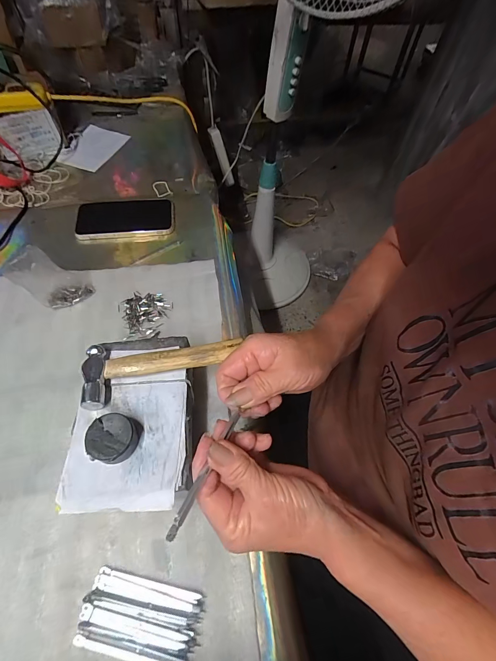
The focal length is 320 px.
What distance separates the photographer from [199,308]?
42.9 cm

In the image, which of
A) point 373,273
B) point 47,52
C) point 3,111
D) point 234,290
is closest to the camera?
point 373,273

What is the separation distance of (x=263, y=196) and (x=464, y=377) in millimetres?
773

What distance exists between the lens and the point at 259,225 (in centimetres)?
95.3

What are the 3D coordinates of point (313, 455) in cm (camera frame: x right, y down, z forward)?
(7.3, 13.9, 35.5)

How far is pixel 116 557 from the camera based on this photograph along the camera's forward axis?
0.289m

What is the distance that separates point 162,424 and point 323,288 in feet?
2.974

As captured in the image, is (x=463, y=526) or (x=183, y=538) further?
(x=183, y=538)

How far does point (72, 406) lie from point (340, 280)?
948mm

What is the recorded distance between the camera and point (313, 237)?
119.3 centimetres

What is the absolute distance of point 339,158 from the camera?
4.422ft

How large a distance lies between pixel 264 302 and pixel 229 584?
2.674 ft

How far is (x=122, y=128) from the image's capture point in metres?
0.660

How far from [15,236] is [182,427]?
1.327 feet

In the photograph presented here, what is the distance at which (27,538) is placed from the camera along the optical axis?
29.1cm

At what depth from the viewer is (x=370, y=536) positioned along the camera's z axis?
0.733 feet

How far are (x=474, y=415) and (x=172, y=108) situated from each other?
2.543 ft

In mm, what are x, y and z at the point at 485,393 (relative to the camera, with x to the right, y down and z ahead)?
(146, 39, 196)

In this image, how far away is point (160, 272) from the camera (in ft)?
1.496

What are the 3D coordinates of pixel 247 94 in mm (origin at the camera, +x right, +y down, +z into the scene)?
(-1, -952, 1289)

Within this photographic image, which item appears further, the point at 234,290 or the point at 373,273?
the point at 234,290

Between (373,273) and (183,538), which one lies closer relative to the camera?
(183,538)

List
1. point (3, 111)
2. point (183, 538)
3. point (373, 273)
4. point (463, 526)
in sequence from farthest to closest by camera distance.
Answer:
point (3, 111) > point (373, 273) > point (183, 538) > point (463, 526)
